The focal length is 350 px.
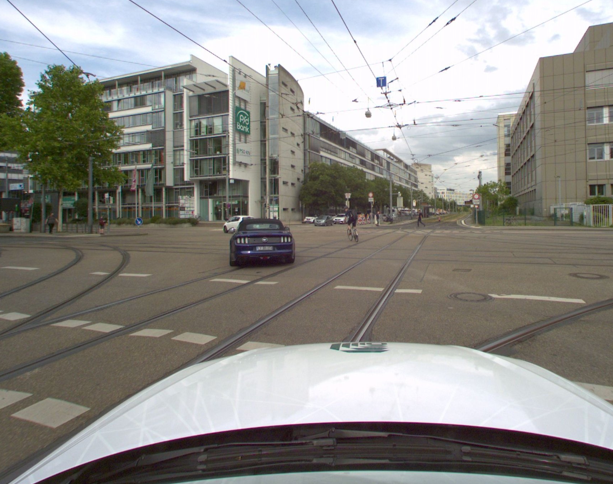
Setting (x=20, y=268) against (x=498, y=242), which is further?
(x=498, y=242)

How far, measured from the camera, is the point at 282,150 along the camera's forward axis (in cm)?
5575

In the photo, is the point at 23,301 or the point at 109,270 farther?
the point at 109,270

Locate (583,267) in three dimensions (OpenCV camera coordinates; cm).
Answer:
(737, 70, 839)

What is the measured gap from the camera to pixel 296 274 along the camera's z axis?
9.02 meters

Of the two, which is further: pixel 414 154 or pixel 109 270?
pixel 414 154

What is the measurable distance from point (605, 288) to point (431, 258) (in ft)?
17.0

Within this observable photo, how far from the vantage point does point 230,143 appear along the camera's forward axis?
5310 cm

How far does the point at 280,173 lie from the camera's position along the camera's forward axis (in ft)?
182

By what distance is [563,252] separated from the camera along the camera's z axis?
460 inches

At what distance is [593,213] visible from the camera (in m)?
26.6

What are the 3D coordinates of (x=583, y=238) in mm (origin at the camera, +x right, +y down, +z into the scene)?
(14796, -103, 16728)

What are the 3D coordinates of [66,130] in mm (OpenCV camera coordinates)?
(-20909, -9861, 33295)

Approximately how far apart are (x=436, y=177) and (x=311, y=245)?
2766 centimetres

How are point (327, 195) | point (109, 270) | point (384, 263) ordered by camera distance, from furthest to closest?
point (327, 195)
point (109, 270)
point (384, 263)

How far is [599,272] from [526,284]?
2.86m

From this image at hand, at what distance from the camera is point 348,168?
72466mm

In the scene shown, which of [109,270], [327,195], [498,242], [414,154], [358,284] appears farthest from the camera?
[327,195]

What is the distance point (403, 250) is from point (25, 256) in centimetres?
1499

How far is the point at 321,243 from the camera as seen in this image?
18280 millimetres

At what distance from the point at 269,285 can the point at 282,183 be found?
49556 mm

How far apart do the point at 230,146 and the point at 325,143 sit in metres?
26.5

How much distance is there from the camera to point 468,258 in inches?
421
